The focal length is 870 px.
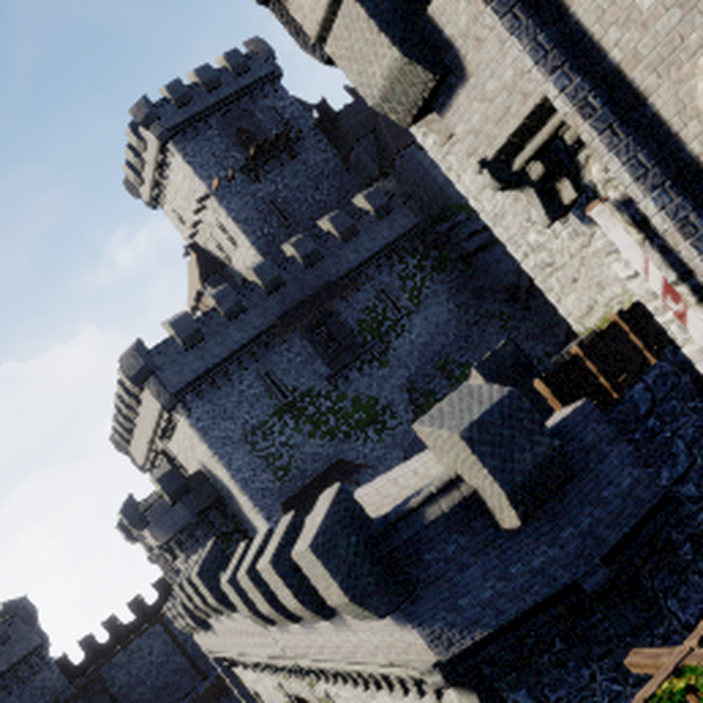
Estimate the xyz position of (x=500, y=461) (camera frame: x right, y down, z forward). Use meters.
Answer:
(2.33, 1.76, 13.85)

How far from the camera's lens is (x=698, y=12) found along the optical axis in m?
9.78

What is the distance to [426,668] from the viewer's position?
50.3ft

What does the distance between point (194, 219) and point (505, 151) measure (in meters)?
53.5

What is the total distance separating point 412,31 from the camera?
12589 millimetres

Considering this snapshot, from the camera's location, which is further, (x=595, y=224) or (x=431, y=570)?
(x=431, y=570)

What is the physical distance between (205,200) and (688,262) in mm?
51154

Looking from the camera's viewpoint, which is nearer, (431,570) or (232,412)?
(431,570)

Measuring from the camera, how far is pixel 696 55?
1011 centimetres

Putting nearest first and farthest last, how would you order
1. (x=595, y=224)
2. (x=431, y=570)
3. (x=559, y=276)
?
(x=595, y=224) < (x=431, y=570) < (x=559, y=276)

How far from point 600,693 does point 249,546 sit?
1194 centimetres

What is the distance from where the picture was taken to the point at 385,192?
56028 millimetres

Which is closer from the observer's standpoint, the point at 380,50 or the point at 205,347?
the point at 380,50

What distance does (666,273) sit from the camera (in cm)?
1239

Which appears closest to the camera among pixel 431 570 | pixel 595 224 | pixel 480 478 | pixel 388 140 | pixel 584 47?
pixel 584 47

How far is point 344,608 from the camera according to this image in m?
15.7

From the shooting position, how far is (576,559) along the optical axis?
46.8 ft

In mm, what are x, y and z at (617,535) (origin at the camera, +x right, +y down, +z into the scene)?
(4394, 3071, 14582)

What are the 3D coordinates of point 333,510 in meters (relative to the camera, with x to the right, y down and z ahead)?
(-0.33, 2.81, 15.24)

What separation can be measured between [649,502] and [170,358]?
37045 mm

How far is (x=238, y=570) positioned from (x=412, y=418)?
94.3ft

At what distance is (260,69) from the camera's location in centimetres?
6274

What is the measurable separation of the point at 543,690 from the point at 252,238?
4681cm
